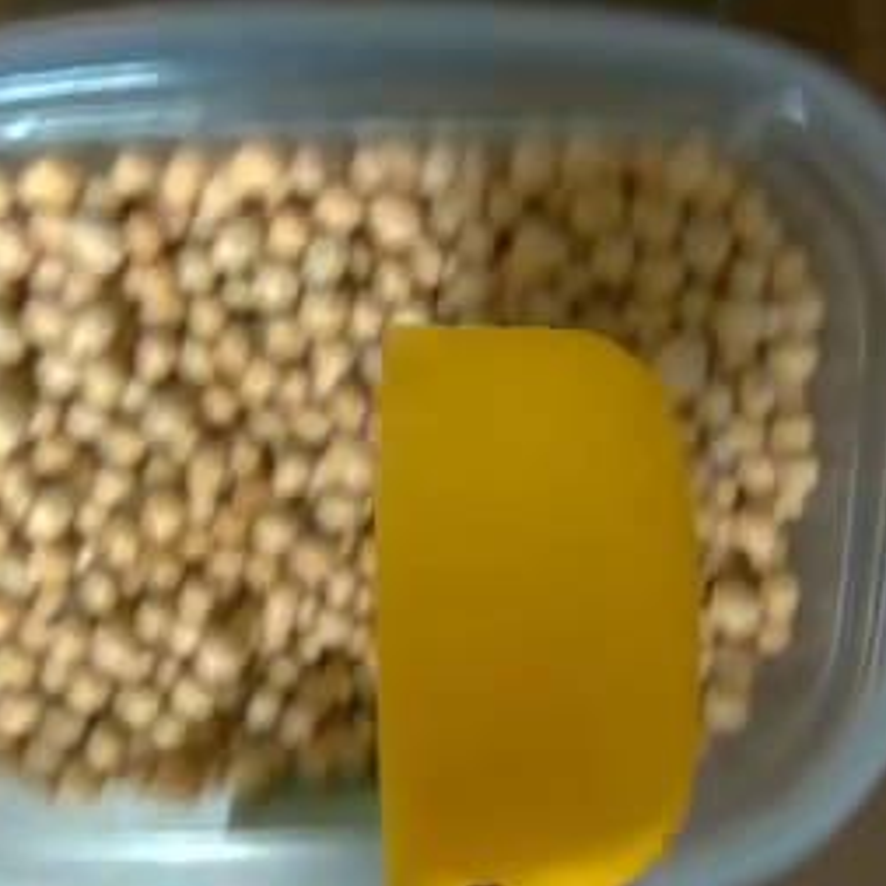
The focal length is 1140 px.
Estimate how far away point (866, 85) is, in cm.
19.5
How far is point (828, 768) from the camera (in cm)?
15.8
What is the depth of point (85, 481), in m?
0.165
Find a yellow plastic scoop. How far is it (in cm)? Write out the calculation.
Position in the image: (534, 506)
Edges: (376, 625), (698, 625)
Size in pixels = 698 - 376 = 322 px
True size: about 3.2 cm
Distance = focal length * true size / size in pixels = 1140 * 3.2 / 322 = 11.3 cm
